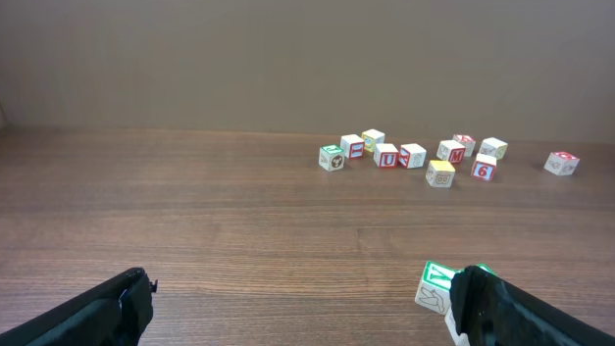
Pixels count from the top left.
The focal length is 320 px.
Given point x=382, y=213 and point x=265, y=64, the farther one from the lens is point x=265, y=64.
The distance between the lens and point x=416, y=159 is 52.1 cm.
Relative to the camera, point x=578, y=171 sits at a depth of 55.0 cm.
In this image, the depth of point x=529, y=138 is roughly 65.4 cm.
